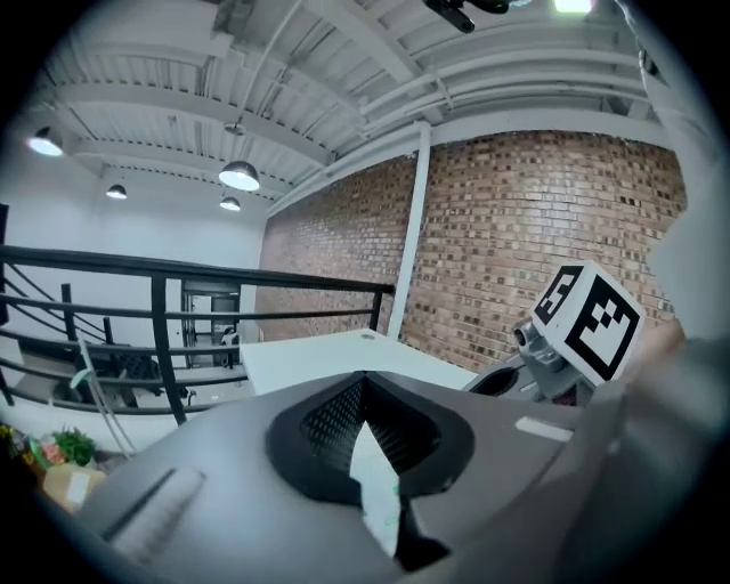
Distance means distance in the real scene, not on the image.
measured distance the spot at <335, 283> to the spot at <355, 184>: 1.75m
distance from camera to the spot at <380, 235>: 1.76m
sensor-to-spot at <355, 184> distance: 2.14m
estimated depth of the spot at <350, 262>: 2.07m
